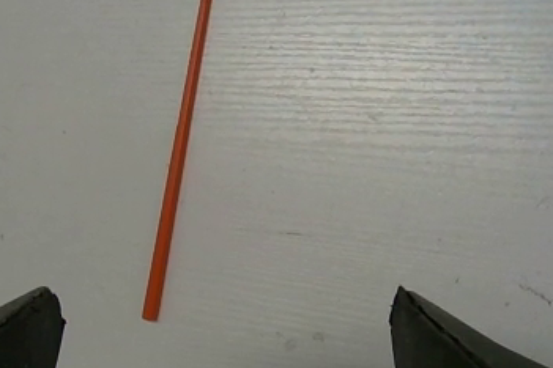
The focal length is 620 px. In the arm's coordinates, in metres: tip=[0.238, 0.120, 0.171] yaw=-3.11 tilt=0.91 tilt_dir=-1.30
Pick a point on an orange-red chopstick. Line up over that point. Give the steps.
Orange-red chopstick: pixel (161, 253)
Spot straight below the gripper: (332, 266)
Gap right in the picture ≈ -0.090 m
Gap up in the picture ≈ 0.005 m
Picture right, in the arm's axes = (cos(yaw), sin(yaw)) = (cos(-3.11), sin(-3.11)) = (-1.000, -0.032)
Picture up, in the arm's axes = (-sin(yaw), cos(yaw)) = (0.032, -1.000)
Move = gap right × picture right + gap up × picture up = -0.090 × (-1.000, -0.032) + 0.005 × (0.032, -1.000) = (0.090, -0.002) m
Target = tip + move = (0.238, 0.120) + (0.090, -0.002) = (0.328, 0.118) m
Length of the move = √(0.090² + (-0.002)²) = 0.090 m
Lined up already (within 0.02 m)? 0.090 ≥ 0.02, so no
